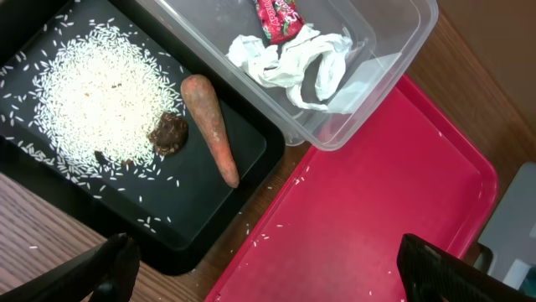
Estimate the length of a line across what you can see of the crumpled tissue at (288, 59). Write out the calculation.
Actual size ≈ 13.0 cm
Opposite edges: (234, 40), (341, 78)
Size in pixels = √((341 − 234)² + (78 − 40)²) = 114 px
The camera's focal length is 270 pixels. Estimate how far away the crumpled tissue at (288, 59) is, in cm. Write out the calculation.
Distance = focal length × actual size ÷ size in pixels = 270 × 13.0 ÷ 114 = 30.8 cm
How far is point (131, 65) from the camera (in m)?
0.281
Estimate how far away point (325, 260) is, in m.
0.355
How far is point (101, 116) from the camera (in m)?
0.276
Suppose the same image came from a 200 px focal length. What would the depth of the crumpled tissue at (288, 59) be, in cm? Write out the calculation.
Distance = focal length × actual size ÷ size in pixels = 200 × 13.0 ÷ 114 = 22.8 cm
